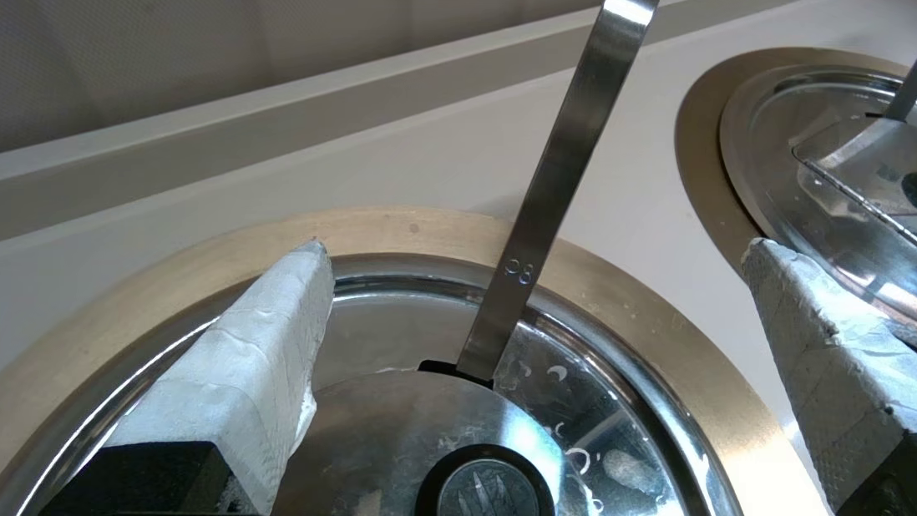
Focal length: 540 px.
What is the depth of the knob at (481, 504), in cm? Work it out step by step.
Real span ≈ 4.4 cm
Opposite edges: (416, 503), (554, 506)
Apparent span = √((554 - 416)² + (506 - 503)²) = 138 px
Depth = focal length · real span / apparent span = 540 · 4.4 / 138 = 17.2 cm
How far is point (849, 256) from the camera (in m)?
0.286
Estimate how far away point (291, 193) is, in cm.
25.9
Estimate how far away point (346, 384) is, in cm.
20.6
